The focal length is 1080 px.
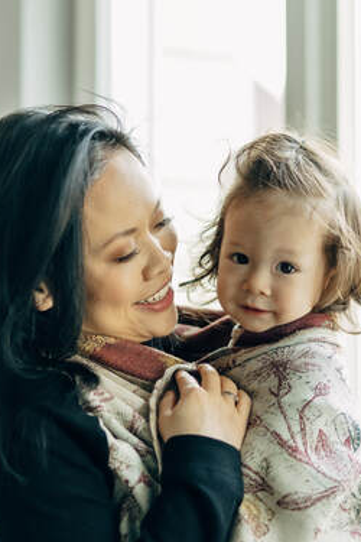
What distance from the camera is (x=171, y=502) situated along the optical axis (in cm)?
93

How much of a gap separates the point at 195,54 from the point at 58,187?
3.01 feet

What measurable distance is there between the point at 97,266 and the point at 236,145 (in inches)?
29.4

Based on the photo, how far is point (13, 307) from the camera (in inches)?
40.7

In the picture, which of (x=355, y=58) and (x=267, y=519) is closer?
(x=267, y=519)

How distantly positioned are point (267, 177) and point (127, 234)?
152 mm

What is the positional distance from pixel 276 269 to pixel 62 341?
0.22m

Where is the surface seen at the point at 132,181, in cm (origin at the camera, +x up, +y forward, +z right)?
(9, 111, -5)

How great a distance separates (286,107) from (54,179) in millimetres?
611

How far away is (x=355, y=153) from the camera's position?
152 cm

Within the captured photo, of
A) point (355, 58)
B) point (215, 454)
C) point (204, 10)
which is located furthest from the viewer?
point (204, 10)

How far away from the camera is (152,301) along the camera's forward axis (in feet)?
3.71

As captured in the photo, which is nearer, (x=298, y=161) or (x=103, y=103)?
(x=298, y=161)

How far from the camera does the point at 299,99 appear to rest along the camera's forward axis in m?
1.55

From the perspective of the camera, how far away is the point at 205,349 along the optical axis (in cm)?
127

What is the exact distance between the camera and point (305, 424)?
100 cm

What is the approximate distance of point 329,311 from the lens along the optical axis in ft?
3.73

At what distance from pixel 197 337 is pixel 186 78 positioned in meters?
0.77

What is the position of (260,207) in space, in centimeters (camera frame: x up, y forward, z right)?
(6, 108, 8)

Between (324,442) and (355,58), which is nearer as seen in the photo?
(324,442)

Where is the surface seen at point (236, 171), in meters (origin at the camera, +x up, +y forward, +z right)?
(0.10, 1.13, 0.06)

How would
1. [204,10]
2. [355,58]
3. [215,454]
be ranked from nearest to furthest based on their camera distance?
[215,454] → [355,58] → [204,10]

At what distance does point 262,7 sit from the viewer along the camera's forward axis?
1.72 m
